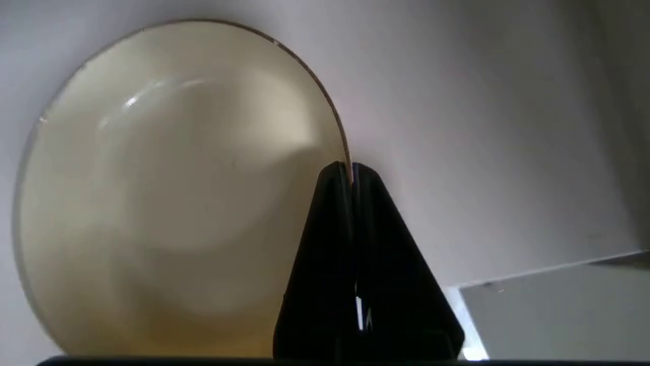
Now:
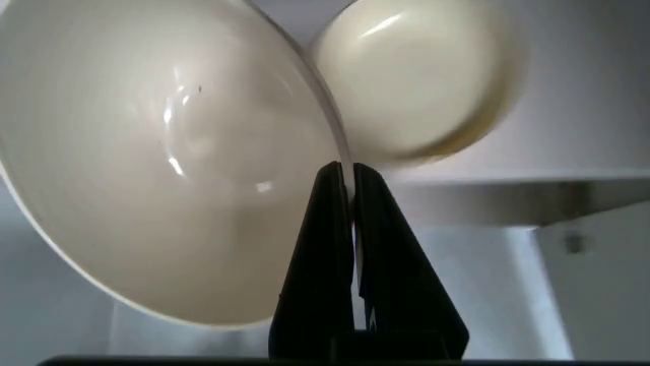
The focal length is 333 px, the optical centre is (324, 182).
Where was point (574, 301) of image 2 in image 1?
[488, 328]
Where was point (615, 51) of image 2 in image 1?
[501, 103]
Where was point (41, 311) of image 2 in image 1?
out of view
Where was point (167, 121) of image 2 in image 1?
out of view
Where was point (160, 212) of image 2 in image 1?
out of view
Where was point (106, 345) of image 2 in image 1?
out of view
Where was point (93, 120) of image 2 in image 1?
out of view
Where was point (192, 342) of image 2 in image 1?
out of view
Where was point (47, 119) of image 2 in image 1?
out of view
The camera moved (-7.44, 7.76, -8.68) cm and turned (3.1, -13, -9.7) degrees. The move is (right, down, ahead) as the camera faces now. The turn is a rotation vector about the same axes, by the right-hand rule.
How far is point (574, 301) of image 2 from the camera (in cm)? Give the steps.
Match in image 1: (488, 328)
Lens distortion: small
Corrected for the turn = (488, 328) rotated by (-3.1, 13, 9.7) degrees = (567, 412)
Shift in y = 412 - 301 = 111 px
Pixels from centre = 412 - 182 = 230 px
Depth = (focal length * move down - pixels from centre * move ahead) / shift = (333 * 7.76 - 230 * (-8.68)) / 111 = (2584.08 - (-1996.4)) / 111 = 4580.48 / 111 = 41.3 cm
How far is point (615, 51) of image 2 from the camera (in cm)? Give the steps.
Match in image 1: (501, 103)
Lens distortion: small
Corrected for the turn = (501, 103) rotated by (-3.1, 13, 9.7) degrees = (622, 153)
Shift in y = 153 - 51 = 102 px
Pixels from centre = 153 - 182 = -29 px
Depth = (focal length * move down - pixels from centre * move ahead) / shift = (333 * 7.76 - (-29) * (-8.68)) / 102 = (2584.08 - 251.72) / 102 = 2332.36 / 102 = 22.9 cm
